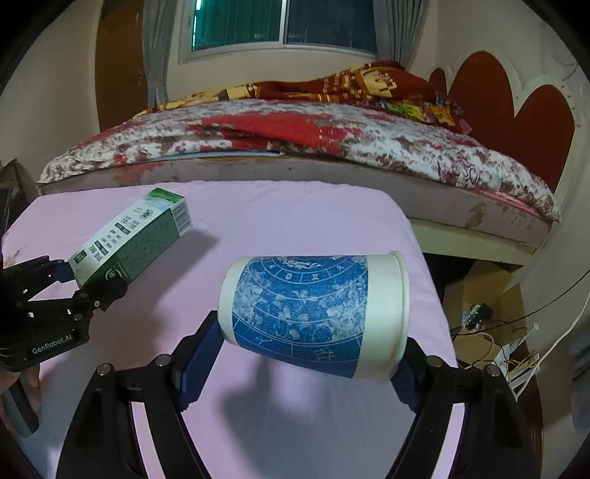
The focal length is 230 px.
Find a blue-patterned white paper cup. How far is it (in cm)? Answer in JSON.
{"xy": [335, 315], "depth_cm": 8.6}
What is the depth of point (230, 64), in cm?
128.1
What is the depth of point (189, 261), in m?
0.23
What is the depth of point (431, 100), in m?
0.83
